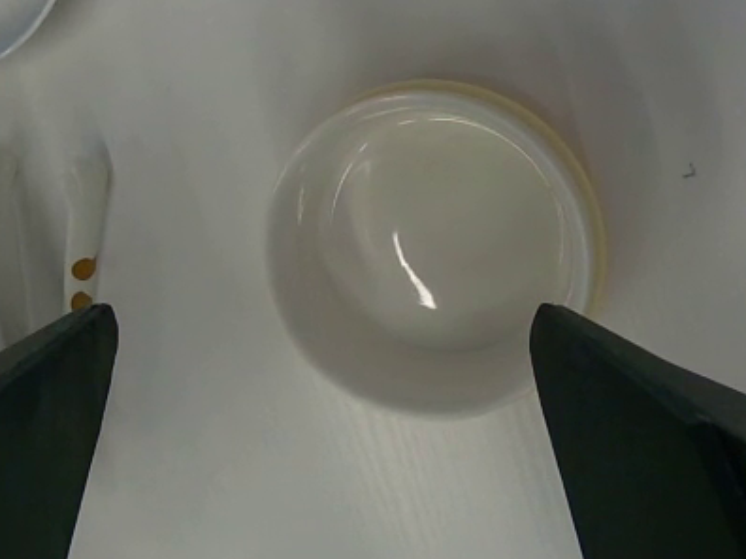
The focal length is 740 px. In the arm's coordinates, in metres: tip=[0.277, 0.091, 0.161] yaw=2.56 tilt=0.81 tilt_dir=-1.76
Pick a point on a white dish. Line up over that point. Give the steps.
White dish: pixel (432, 213)
Going straight down, the gripper lands at: (467, 228)
Gap right in the image ≈ -0.014 m
Gap up in the image ≈ 0.004 m
Image right, in the arm's axes = (cos(yaw), sin(yaw)) = (cos(2.56), sin(2.56)) = (-0.836, 0.549)
Image up, in the arm's axes = (-sin(yaw), cos(yaw)) = (-0.549, -0.836)
Move = gap right × image right + gap up × image up = -0.014 × (-0.836, 0.549) + 0.004 × (-0.549, -0.836) = (0.010, -0.011) m
Goal = tip + move = (0.277, 0.091) + (0.010, -0.011) = (0.287, 0.080) m
Length of the move = √(0.010² + (-0.011)²) = 0.015 m
Lined up before the move (within 0.02 m)? 0.015 < 0.02, so yes
